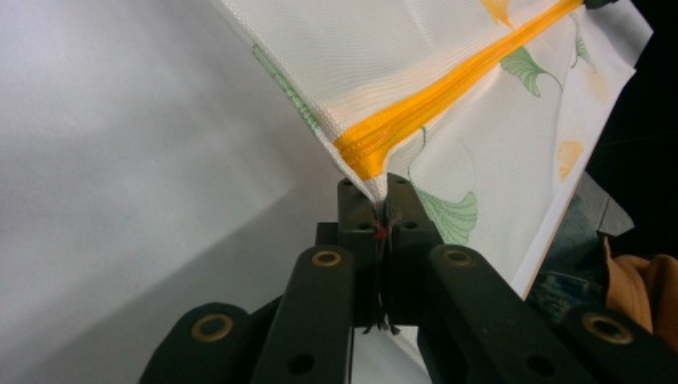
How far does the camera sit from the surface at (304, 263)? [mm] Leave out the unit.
70

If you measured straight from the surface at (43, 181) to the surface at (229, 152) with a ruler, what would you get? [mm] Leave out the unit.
53

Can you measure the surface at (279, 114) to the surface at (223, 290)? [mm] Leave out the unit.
66

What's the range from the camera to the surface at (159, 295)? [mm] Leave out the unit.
98

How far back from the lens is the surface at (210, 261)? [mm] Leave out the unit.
109

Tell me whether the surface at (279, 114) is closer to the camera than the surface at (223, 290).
no

